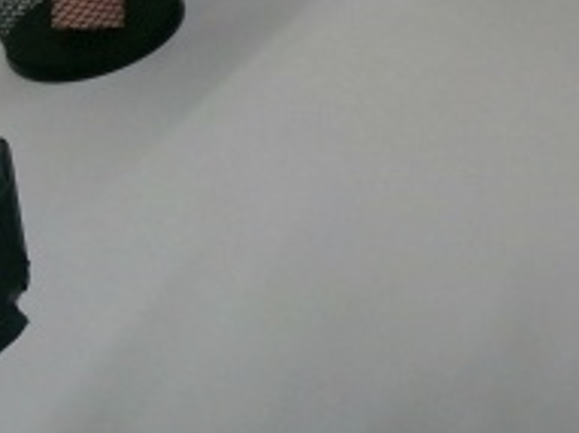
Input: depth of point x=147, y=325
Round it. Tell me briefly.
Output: 7 inches from the camera.
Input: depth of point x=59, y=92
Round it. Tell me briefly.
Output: 10 inches from the camera.
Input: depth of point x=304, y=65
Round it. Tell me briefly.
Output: 10 inches from the camera.
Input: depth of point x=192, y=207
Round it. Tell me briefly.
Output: 8 inches from the camera.
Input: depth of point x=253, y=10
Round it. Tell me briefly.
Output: 11 inches from the camera.
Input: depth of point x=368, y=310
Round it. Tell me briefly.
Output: 7 inches from the camera.
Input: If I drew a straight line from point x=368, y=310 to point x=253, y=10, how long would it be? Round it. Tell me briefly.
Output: They're about 7 inches apart.
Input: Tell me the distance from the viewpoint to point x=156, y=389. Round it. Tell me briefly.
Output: I'd estimate 6 inches.
